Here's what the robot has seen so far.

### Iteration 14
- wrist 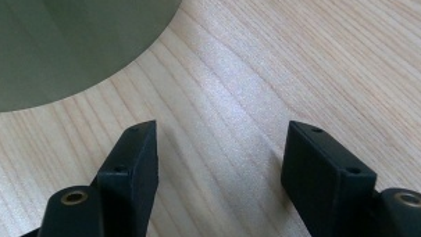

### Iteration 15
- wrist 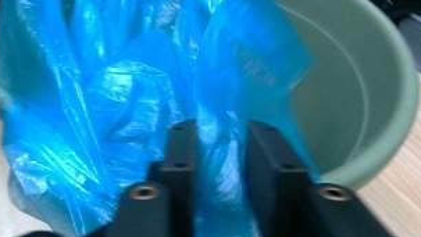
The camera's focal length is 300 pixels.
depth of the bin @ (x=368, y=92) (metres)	0.181
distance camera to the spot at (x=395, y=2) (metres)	1.641
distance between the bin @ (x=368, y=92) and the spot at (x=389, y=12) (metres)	1.709
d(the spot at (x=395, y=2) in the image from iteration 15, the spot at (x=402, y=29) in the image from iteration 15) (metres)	0.152
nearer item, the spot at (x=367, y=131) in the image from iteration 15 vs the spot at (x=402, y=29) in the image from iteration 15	spot at (x=367, y=131) in the image from iteration 15
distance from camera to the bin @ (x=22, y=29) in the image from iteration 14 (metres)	0.086
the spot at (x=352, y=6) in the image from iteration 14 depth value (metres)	0.147
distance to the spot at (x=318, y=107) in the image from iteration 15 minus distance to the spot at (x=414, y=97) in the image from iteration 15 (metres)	0.084
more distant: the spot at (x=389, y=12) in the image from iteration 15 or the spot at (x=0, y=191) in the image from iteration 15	spot at (x=389, y=12) in the image from iteration 15
